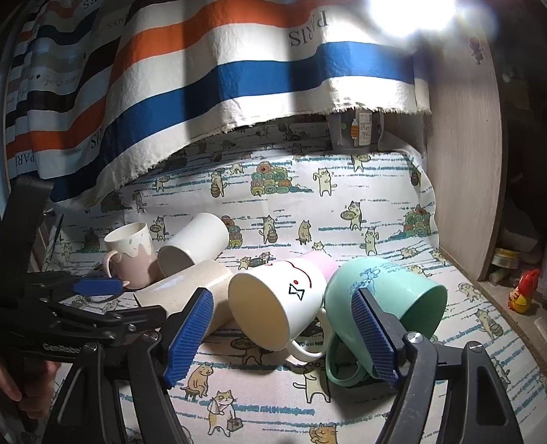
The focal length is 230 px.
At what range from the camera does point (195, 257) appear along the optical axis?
0.296 metres

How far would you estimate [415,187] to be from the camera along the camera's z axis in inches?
15.00

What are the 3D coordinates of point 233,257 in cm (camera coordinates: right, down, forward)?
(-6.9, 6.2, 39.2)

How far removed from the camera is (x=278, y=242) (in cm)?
41.6

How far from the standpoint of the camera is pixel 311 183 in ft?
1.308

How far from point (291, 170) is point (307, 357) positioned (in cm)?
30.8

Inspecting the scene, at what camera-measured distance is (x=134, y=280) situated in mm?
303

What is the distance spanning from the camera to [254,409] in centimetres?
13.7

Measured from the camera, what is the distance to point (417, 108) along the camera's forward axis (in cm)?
29.6

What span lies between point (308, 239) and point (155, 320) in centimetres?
30.9

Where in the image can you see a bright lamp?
(410,0)

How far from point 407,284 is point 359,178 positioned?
280mm

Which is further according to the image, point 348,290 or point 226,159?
point 226,159

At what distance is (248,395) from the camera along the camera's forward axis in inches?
5.92

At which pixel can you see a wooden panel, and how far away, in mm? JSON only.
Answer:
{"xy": [466, 164], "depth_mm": 235}

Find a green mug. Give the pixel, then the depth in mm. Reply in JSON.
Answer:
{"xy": [395, 298], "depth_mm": 133}

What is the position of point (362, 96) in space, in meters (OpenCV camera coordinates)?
(0.130, -0.188, 0.286)

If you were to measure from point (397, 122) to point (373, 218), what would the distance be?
23.6 cm

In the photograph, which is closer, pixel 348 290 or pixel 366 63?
pixel 348 290

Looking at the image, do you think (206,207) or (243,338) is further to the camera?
(206,207)

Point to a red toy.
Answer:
[522,291]
